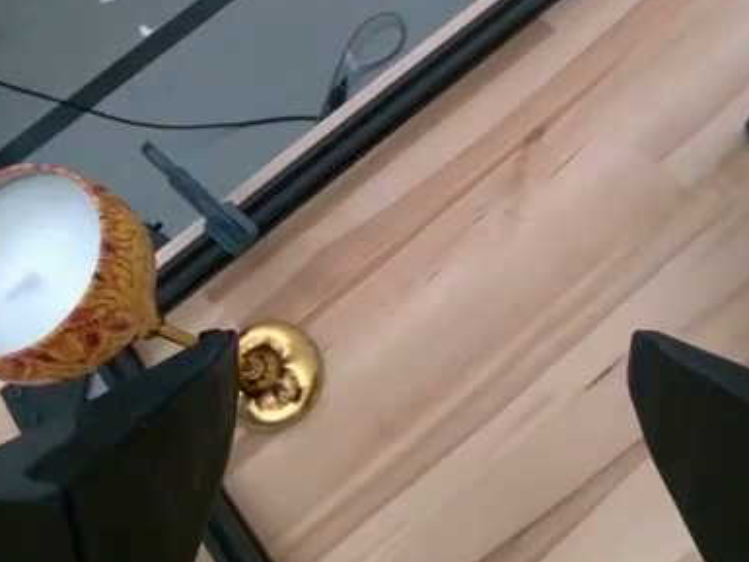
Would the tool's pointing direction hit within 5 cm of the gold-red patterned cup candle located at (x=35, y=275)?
no
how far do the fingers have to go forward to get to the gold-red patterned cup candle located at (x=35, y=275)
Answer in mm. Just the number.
67
